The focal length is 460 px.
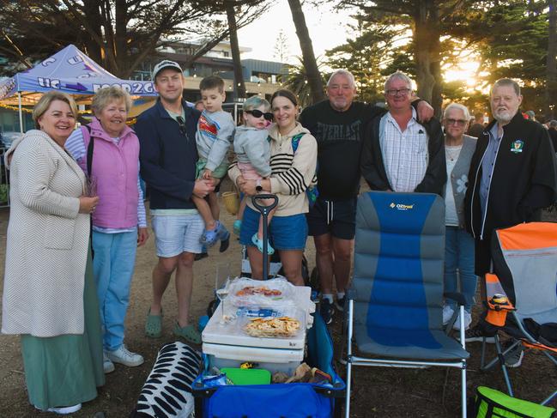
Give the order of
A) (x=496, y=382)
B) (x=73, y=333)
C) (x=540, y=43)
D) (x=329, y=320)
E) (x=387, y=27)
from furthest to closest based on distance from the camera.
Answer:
(x=540, y=43) > (x=387, y=27) > (x=329, y=320) > (x=496, y=382) > (x=73, y=333)

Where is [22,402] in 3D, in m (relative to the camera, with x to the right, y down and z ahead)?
(-1.57, 1.19, 2.84)

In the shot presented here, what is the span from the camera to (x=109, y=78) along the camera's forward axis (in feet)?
31.4

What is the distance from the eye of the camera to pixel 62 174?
2529 millimetres

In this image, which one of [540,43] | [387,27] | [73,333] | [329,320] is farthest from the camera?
[540,43]

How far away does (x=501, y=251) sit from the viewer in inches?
127

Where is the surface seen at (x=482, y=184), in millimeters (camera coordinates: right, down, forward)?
(1558, -190, 3525)

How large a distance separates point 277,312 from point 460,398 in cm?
138

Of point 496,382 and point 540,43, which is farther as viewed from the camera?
point 540,43

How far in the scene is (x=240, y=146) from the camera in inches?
128

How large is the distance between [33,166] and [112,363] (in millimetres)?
1515

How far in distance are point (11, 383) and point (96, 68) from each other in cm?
851

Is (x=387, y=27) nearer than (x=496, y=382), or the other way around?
(x=496, y=382)

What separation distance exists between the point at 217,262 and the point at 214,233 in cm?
251

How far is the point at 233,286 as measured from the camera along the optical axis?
286 centimetres

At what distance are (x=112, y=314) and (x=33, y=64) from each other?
1725cm

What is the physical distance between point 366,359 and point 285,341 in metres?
0.67

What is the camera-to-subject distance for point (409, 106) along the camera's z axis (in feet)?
12.3

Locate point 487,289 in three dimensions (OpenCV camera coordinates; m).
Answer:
(1.42, 0.55, 3.15)

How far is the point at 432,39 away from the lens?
51.4 feet

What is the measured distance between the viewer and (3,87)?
9.18 meters

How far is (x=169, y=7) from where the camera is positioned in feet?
49.0

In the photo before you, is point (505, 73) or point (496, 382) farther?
point (505, 73)
